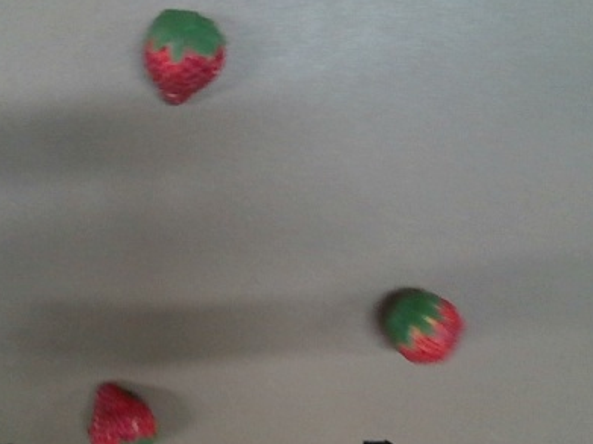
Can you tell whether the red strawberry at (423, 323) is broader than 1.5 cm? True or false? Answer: true
